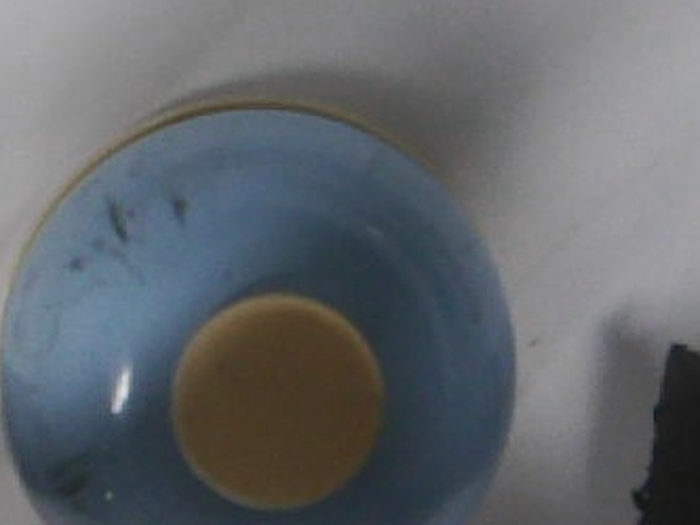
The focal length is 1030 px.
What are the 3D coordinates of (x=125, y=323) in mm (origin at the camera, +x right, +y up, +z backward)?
(-22, -6, -101)

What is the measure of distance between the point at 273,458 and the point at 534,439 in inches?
2.08

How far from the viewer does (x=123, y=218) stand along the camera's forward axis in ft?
0.340

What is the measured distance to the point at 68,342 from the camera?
102mm

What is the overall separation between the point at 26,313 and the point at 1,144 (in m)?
0.033

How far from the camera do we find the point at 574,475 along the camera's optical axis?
141 millimetres

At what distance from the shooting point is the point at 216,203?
103 mm

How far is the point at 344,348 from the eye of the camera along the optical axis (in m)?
0.100

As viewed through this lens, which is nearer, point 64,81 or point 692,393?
point 692,393

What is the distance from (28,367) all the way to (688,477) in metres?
0.064

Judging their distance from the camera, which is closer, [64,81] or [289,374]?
[289,374]

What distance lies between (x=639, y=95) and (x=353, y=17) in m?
0.039

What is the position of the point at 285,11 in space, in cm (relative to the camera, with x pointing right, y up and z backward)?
(-0.8, 3.3, -13.3)

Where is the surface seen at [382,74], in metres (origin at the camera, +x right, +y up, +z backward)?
(0.004, 0.025, -0.135)

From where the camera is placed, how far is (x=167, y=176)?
0.342 feet

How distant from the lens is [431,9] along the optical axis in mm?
135

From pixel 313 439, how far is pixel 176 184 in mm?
29

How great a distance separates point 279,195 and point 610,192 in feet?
0.180

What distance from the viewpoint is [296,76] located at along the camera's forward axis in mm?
133

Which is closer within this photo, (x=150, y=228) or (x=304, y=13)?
(x=150, y=228)

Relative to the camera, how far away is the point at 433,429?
0.105 m
